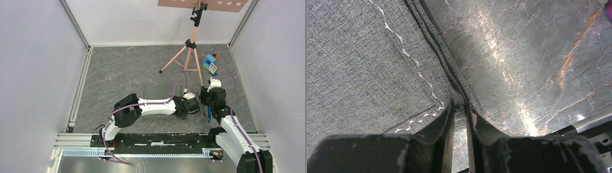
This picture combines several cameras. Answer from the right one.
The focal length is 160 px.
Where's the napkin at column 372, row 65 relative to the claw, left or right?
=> left
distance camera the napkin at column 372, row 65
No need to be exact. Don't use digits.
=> one hundred thirty-five millimetres
